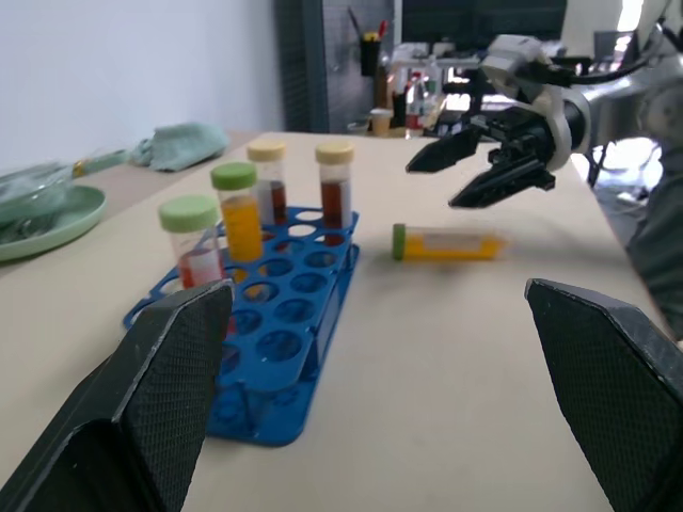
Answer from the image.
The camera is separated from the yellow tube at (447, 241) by 16 inches.
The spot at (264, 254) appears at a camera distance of 14 inches.
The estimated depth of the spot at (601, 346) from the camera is 3 inches.
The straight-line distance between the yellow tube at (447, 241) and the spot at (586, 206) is 10 inches.
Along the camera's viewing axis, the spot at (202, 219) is 10 inches out.
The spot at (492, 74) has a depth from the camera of 13 inches.
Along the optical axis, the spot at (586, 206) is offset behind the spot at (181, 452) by 18 inches.
